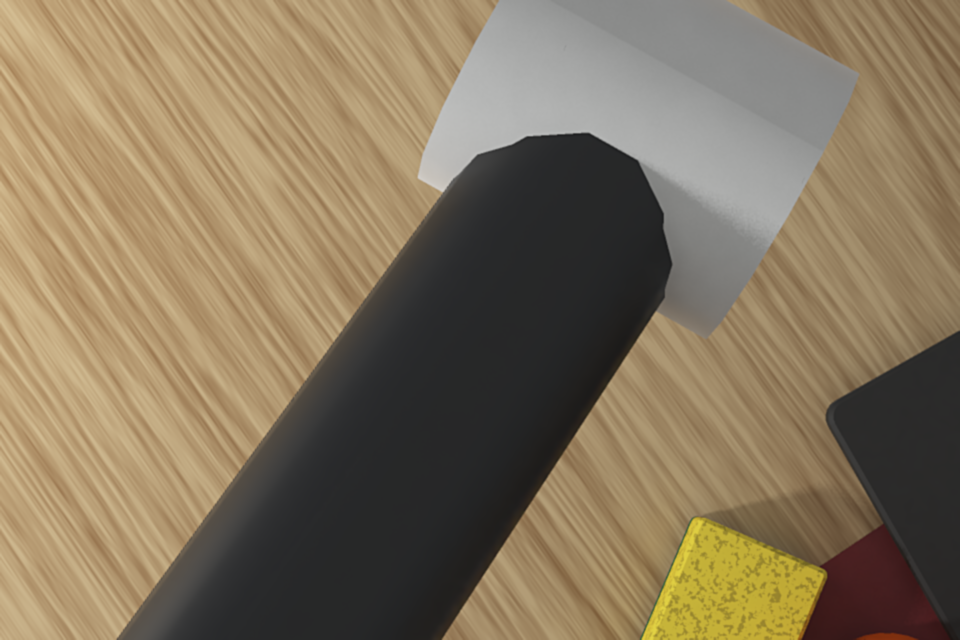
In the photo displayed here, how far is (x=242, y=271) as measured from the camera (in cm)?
93.3

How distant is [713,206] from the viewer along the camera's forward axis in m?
0.472

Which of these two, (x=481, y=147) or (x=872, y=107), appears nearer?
(x=481, y=147)

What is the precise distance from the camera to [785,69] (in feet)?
1.571

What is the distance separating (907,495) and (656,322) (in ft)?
0.485

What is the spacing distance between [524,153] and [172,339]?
0.488 meters

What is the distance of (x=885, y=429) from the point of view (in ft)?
2.996

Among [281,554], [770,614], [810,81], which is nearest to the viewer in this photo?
[281,554]

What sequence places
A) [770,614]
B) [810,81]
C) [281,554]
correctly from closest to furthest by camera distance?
[281,554], [810,81], [770,614]

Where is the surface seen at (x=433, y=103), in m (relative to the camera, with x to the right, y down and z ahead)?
(-0.023, -0.108, 0.941)

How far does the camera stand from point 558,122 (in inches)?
18.65

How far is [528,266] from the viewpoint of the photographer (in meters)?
0.457

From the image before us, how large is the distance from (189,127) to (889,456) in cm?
38.2

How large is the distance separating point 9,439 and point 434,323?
0.528m

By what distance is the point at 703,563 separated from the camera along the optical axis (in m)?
0.887

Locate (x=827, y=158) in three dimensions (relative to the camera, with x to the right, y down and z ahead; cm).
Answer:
(17.4, -8.1, 93.9)

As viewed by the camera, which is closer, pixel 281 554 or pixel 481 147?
pixel 281 554

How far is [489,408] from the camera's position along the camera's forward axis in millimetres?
445

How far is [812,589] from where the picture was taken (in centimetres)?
88.6

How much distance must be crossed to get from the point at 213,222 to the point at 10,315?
0.110 metres

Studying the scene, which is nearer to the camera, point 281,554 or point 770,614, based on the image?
point 281,554

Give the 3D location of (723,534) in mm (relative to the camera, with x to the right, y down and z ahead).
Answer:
(115, 101, 888)

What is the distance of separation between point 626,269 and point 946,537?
494 millimetres
